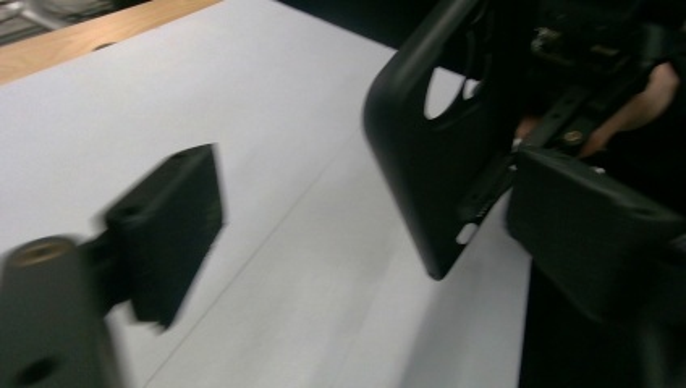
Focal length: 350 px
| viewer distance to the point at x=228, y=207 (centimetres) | 28.6 |
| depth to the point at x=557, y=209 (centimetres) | 8.4 |
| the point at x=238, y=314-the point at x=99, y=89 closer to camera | point at x=238, y=314 |
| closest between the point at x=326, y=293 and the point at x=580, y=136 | point at x=580, y=136 |
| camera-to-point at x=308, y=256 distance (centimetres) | 26.9 |
